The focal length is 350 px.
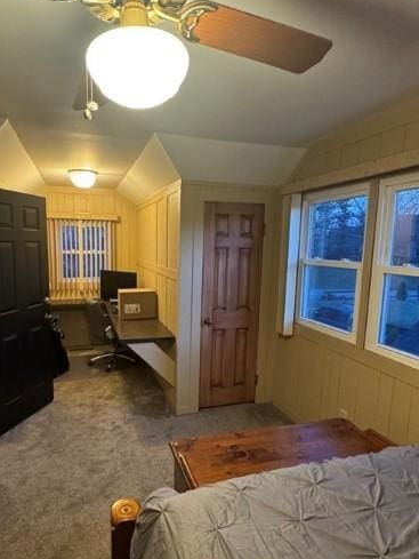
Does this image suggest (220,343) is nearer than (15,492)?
No

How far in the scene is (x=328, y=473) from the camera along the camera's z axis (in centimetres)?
130

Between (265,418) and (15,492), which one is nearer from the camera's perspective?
(15,492)

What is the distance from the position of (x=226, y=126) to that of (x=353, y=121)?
0.84 m

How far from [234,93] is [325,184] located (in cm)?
111

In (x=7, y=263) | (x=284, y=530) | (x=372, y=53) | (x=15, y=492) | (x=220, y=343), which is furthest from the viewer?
(x=220, y=343)

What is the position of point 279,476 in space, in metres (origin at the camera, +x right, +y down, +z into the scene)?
(0.25, 0.74, 1.28)

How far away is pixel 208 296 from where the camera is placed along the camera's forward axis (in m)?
3.24

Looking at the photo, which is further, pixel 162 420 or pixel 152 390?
pixel 152 390

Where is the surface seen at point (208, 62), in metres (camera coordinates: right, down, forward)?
(-0.02, -0.99, 1.65)

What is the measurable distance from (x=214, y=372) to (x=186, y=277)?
3.24 feet

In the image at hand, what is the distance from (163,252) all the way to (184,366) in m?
1.22

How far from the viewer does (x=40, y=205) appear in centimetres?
318

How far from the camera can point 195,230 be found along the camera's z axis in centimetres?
313

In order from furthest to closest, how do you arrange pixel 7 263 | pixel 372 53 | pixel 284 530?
1. pixel 7 263
2. pixel 372 53
3. pixel 284 530

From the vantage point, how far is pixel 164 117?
2.32m

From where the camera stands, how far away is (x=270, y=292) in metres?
3.45

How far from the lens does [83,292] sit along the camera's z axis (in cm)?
520

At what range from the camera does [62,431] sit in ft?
9.21

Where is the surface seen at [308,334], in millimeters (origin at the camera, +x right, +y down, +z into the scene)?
(843, 489, 3067)

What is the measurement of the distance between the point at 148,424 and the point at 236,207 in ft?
7.01

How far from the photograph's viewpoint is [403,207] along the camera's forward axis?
7.66ft

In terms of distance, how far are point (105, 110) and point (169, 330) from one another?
1985mm
